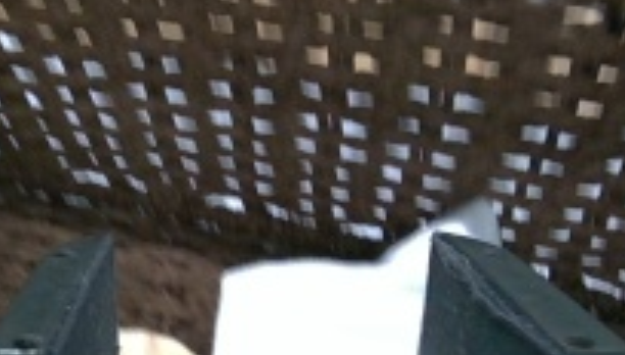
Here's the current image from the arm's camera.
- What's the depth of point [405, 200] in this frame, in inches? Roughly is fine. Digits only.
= 8
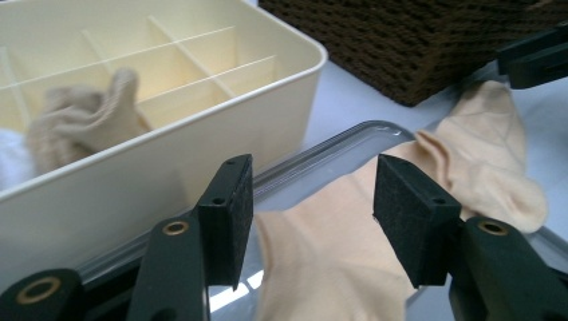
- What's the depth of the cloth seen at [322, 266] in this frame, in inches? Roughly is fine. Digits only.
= 6
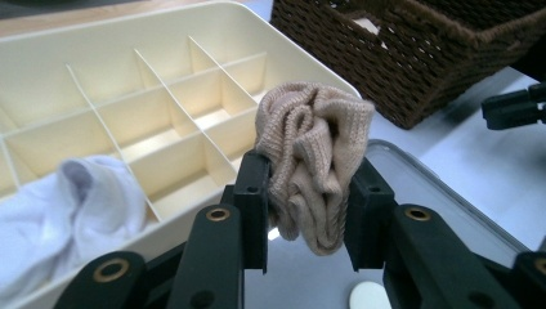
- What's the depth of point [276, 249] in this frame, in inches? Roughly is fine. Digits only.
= 9
